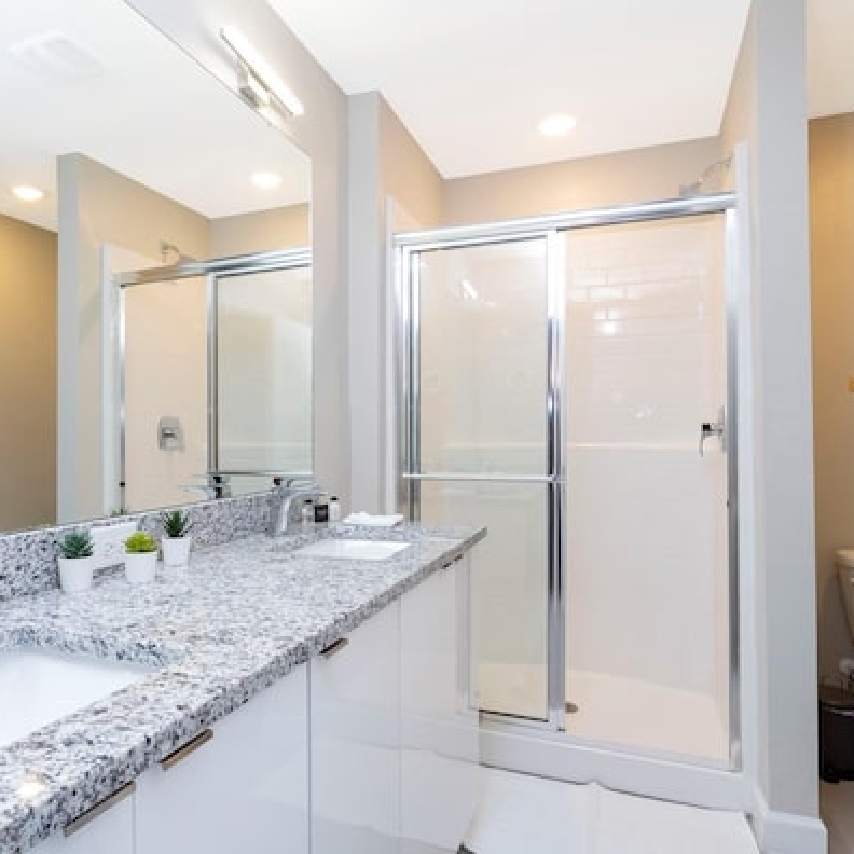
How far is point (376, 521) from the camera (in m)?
2.05
